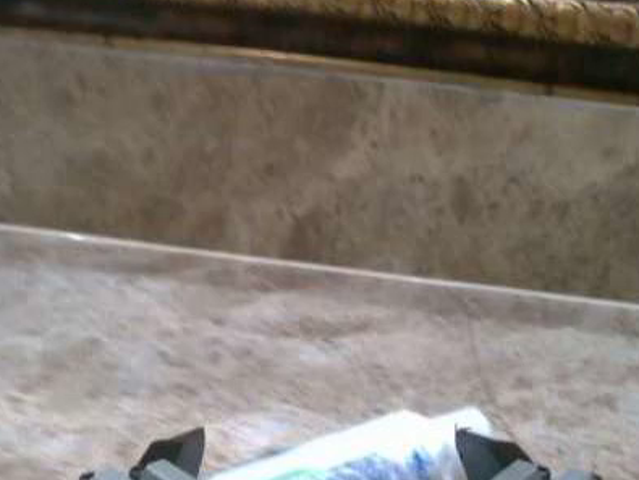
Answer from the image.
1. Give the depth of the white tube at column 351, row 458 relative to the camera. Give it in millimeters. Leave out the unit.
211
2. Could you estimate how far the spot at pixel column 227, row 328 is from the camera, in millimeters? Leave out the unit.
360
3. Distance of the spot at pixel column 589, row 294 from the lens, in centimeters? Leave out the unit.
44.8
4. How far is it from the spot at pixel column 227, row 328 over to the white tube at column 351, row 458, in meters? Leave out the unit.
0.169
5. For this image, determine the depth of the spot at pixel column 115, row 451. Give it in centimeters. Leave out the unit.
25.6
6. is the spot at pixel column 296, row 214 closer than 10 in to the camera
no
